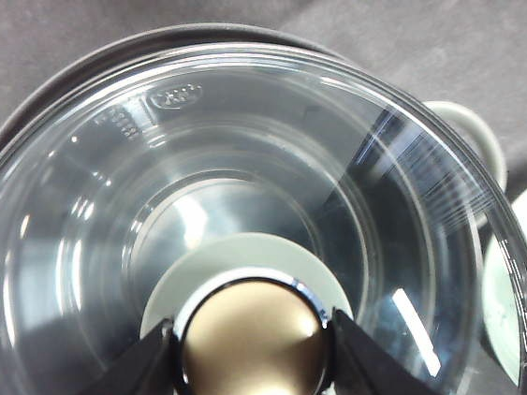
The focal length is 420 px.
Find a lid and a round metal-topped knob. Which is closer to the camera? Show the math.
Lid: pixel (204, 161), depth ~ 26.1 cm
Round metal-topped knob: pixel (254, 350), depth ~ 11.6 cm
Comparison: 11.6 < 26.1
Closer: round metal-topped knob
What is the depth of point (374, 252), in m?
0.28
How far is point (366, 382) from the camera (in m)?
0.09
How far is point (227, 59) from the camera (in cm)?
17.8
